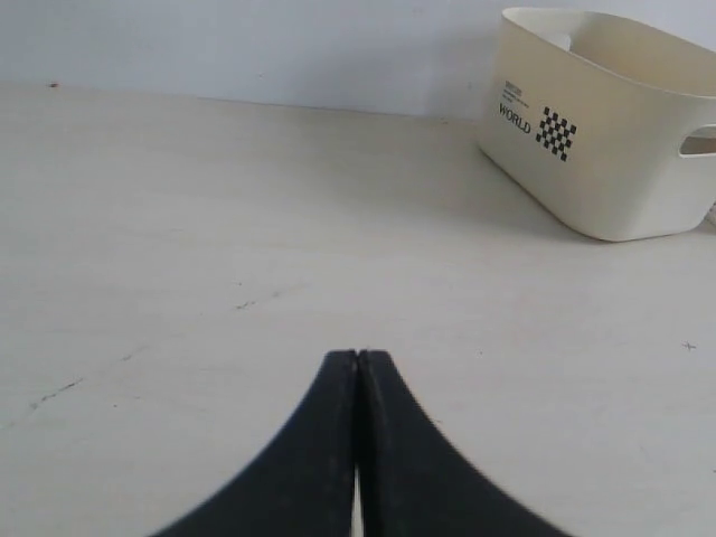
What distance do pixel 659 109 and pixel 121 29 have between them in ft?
1.718

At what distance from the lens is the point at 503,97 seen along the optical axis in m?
0.557

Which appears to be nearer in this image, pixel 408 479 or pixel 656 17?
pixel 408 479

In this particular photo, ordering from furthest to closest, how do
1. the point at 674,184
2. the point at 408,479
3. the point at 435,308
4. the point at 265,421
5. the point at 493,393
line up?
1. the point at 674,184
2. the point at 435,308
3. the point at 493,393
4. the point at 265,421
5. the point at 408,479

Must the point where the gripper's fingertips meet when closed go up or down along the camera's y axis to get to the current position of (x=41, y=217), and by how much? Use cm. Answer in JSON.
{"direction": "up", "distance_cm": 5.2}

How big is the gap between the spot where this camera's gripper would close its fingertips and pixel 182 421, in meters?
0.213

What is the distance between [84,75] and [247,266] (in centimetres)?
36.8

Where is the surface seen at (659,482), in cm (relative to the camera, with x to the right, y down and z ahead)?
(16.6, 13.0, 30.3)

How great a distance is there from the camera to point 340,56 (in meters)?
0.633

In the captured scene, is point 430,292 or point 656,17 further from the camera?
point 656,17

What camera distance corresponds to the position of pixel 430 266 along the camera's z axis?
43.4 centimetres

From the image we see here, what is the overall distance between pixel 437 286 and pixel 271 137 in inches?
10.64

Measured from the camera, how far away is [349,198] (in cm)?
50.4

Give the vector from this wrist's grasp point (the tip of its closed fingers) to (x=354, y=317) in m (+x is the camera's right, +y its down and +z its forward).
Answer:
(-0.003, 0.019, 0.258)

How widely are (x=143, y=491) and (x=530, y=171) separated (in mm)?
426

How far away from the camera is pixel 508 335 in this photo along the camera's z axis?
1.255 ft

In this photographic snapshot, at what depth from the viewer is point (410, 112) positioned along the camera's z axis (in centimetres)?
68.4

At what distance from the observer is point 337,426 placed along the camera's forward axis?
85mm

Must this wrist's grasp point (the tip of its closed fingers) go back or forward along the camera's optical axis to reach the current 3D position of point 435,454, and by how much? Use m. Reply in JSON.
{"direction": "back", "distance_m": 0.043}

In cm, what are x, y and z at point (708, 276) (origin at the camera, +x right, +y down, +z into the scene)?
(29.9, 2.8, 47.2)

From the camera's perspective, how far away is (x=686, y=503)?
29.5cm

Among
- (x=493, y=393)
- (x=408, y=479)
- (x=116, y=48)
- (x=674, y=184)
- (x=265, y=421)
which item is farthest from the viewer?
(x=116, y=48)

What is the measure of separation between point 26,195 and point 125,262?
0.123 meters

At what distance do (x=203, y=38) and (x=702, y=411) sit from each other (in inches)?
22.33

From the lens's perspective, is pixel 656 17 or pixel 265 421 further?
pixel 656 17

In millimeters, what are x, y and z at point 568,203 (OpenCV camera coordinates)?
(191, -36, 497)

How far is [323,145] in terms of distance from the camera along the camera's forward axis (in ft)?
1.912
